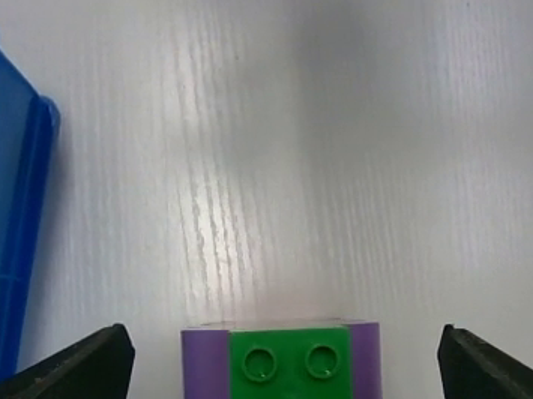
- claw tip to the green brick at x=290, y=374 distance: 8 mm
